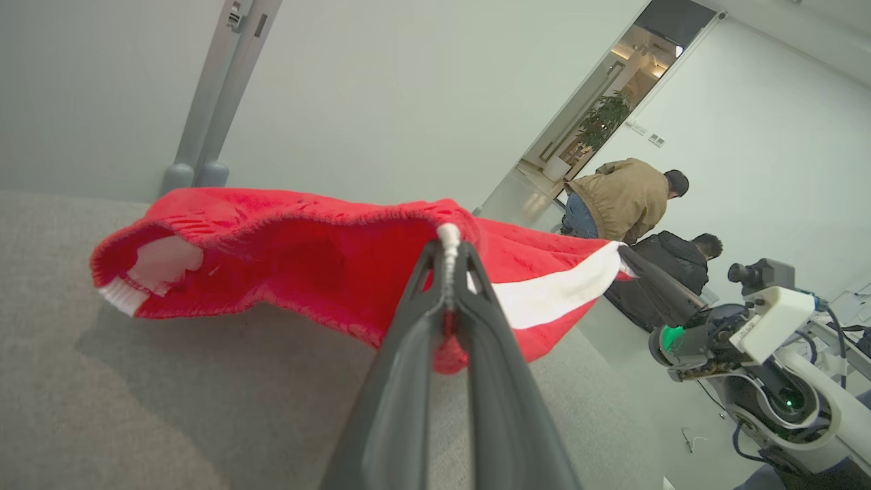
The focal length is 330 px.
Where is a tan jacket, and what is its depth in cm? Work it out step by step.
Pixel: (624, 191)
Edges: (603, 165), (648, 230)
Apparent size = sqrt((648 - 603)^2 + (230 - 165)^2) = 79 px
Actual size: about 46.1 cm
Depth = focal length * actual size / apparent size = 330 * 46.1 / 79 = 192.6 cm
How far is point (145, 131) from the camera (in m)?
0.442
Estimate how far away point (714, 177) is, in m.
2.516
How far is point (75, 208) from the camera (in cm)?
22.8
